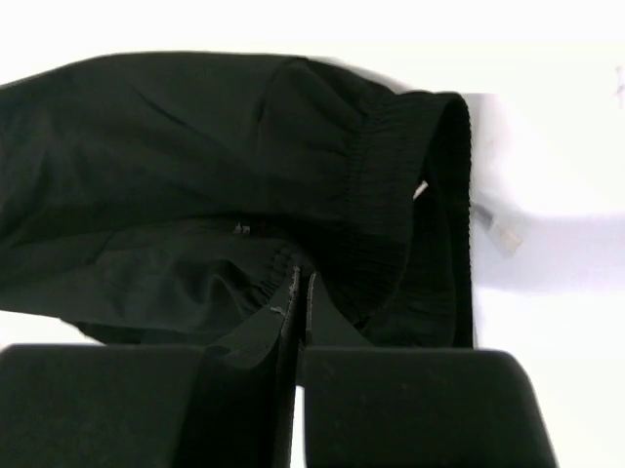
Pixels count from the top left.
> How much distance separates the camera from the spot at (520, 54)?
The depth is 18.7 centimeters.
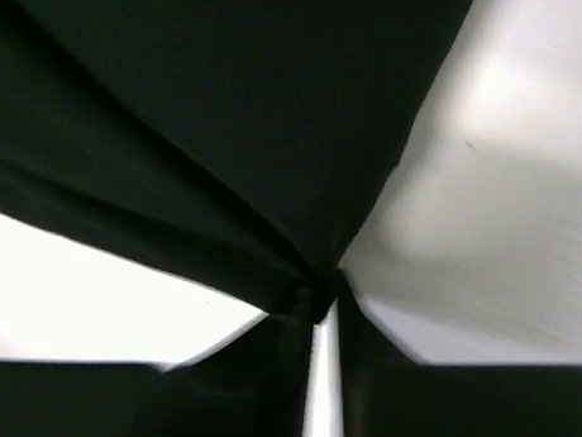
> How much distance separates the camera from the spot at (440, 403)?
The depth is 3.2 centimeters.
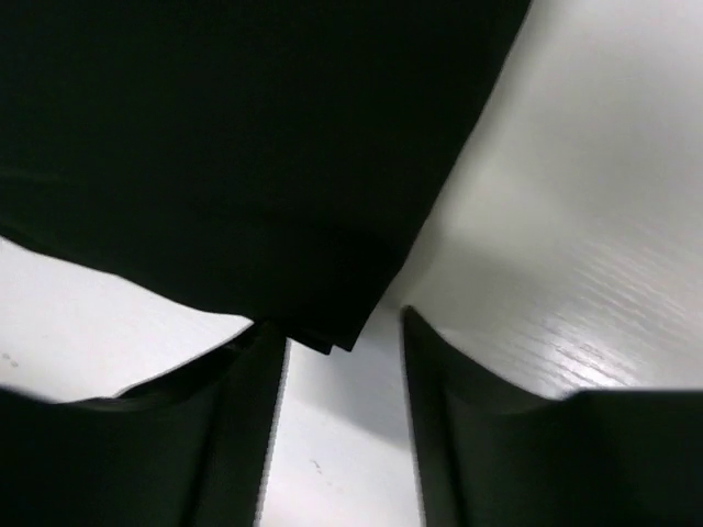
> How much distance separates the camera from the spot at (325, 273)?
The depth is 14.0 centimeters.
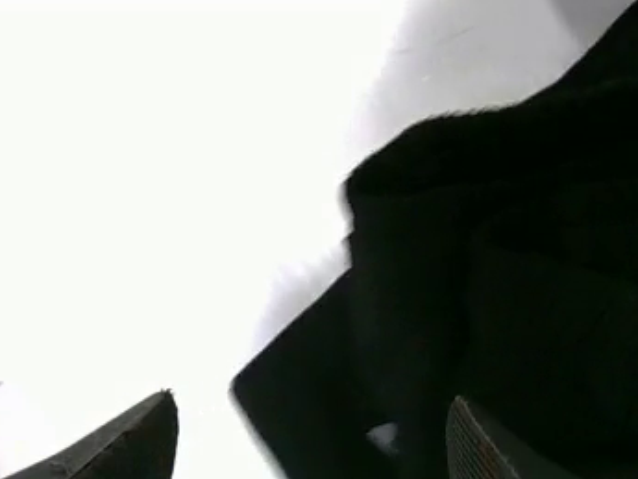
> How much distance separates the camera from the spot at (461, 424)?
The depth is 12.7 centimeters.
